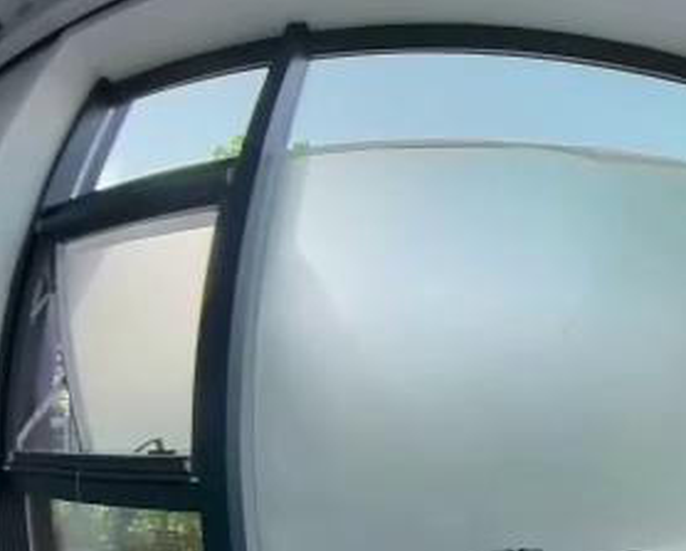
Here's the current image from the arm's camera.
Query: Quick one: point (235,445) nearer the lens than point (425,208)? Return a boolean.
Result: true
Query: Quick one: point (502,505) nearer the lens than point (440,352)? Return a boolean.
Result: true
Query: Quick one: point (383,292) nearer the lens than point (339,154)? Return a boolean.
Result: true
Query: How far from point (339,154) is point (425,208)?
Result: roughly 33.7 cm
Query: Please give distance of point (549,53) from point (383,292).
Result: Somewhere around 110.5 cm.
